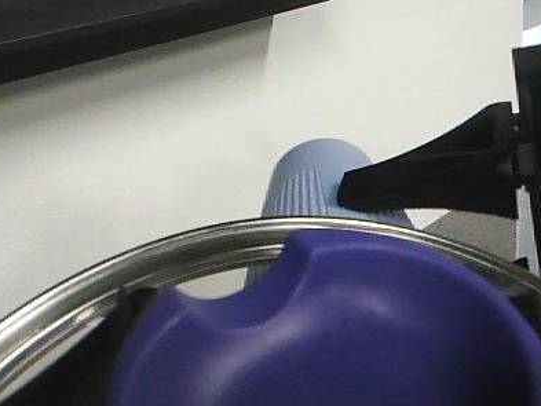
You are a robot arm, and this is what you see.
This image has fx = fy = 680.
(1) Depth-wise, which is further back, point [13, 198] or point [193, 318]? Return JSON.
Solution: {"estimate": "point [13, 198]"}
(2) Compute the depth of point [443, 11] in camera coordinates. Give it in cm. Return JSON.
Solution: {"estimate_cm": 68.1}
(3) Point [13, 198] from point [35, 81], distance, in cm? Return JSON.
Solution: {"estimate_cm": 7.6}
